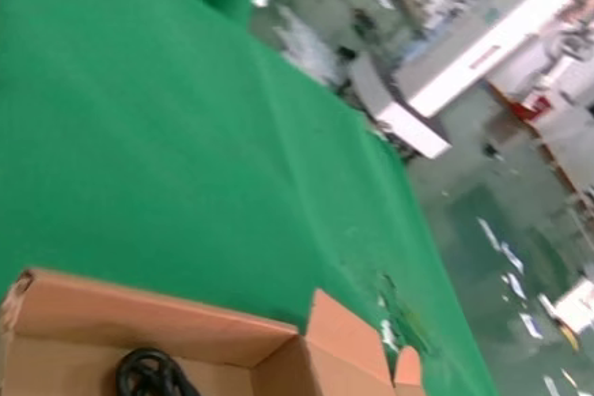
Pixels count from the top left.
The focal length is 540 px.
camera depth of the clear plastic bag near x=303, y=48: 309.4 centimeters
